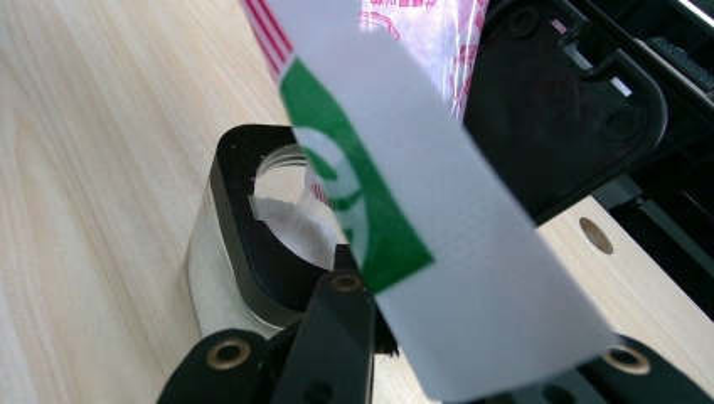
Operator: Range to the surface at (218, 73)? [cm] Tell me briefly.
Robot: It's roughly 26.9 cm from the lens.
Operator: Going by depth from the camera, is the surface at (110, 317) the nearer one relative to the surface at (426, 310)?
Robot: no
Operator: Judging from the image, how far is the surface at (426, 310) from the surface at (191, 49)? [cm] Tell me briefly.
Robot: Straight line: 27.9 cm.
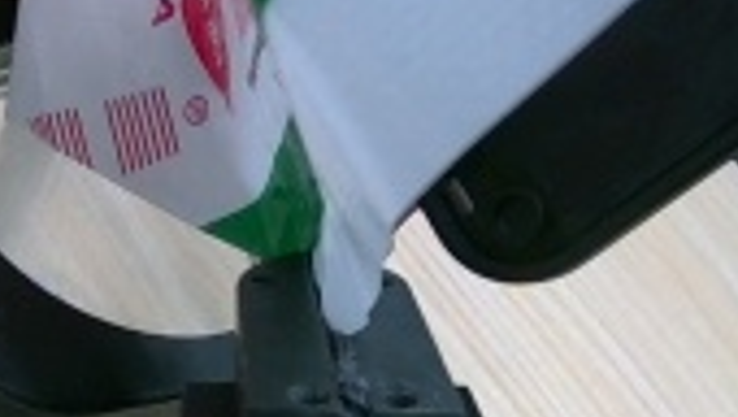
Operator: Range to the surface at (557, 414)? [cm] Tell me briefly.
Robot: It's roughly 30.9 cm from the lens.
Operator: Going by depth from the camera, is the surface at (41, 314) the nearer one relative to the surface at (49, 254)?
Robot: yes
Operator: Judging from the image, how far is the surface at (401, 384) from the surface at (201, 410)? [cm] Tell me briefly.
Robot: Straight line: 2.3 cm.
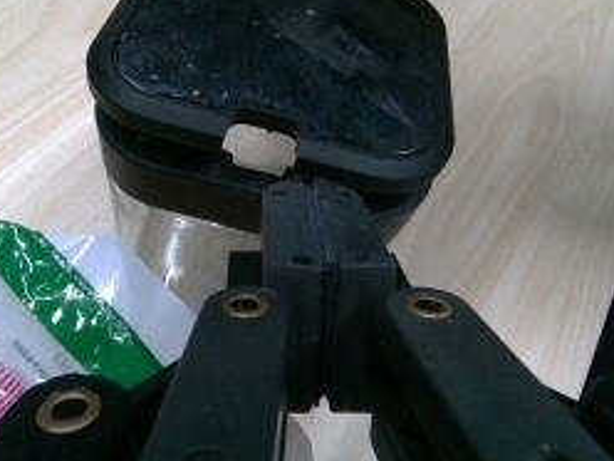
Operator: Range to the surface at (263, 330)? [cm] Tell me briefly.
Robot: It's roughly 7.0 cm from the lens.
Operator: Going by depth from the camera, is the surface at (394, 377) the nearer one relative to the surface at (399, 115)?
Robot: yes
Operator: Judging from the image, how far is the surface at (263, 330) from the surface at (471, 405)? [cm] Tell me briefly.
Robot: Straight line: 2.7 cm.
